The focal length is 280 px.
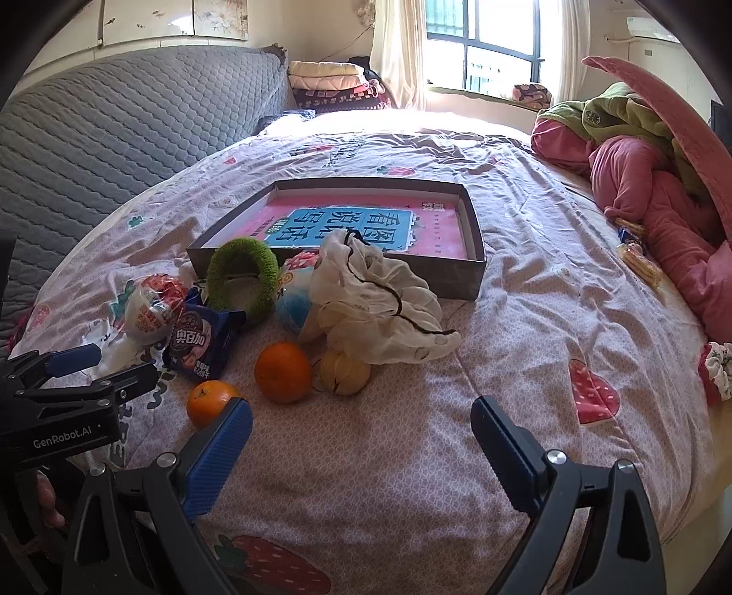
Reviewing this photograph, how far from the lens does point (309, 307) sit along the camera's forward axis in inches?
6.95

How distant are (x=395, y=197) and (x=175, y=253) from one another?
33.9 cm

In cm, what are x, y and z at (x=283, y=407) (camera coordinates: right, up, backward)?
(-5.2, -5.6, -17.2)

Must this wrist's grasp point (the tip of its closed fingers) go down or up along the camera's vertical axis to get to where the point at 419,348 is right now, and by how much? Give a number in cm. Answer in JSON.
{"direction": "up", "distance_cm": 2.1}

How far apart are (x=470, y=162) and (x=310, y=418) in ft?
2.077

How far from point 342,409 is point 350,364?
0.097 ft

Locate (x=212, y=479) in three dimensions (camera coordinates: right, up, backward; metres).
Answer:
(-0.048, -0.050, -0.069)

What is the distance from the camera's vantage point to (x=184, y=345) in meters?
0.185

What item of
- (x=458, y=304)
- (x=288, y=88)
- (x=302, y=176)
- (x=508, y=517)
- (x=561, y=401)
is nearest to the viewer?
(x=508, y=517)

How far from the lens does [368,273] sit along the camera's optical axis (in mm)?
167

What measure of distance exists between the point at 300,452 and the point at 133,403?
15.1cm

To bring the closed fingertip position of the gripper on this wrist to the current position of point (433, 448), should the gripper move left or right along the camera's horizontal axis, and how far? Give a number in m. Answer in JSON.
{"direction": "right", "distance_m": 0.039}

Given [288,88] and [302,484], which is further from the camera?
[288,88]

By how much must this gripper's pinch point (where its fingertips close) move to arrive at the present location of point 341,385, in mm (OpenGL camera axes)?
(-15, -3, -41)

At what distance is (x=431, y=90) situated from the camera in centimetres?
198.3

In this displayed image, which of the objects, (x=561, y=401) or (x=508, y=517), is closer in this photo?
(x=508, y=517)

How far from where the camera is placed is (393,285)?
181 millimetres

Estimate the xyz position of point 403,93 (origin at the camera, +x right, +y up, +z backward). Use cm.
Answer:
(35.8, 203.5, -189.5)

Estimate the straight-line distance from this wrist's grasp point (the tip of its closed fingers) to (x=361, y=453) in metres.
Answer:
0.042

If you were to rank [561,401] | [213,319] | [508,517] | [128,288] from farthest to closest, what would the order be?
[128,288] → [213,319] → [561,401] → [508,517]

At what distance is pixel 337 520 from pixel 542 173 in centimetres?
75.1

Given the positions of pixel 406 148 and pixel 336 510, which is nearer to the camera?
pixel 336 510

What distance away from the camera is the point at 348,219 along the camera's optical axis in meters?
0.337

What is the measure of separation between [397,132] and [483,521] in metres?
0.936

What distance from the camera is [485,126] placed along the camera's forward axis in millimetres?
1018

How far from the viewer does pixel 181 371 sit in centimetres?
18.2

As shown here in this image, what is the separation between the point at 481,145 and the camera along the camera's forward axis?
2.199ft
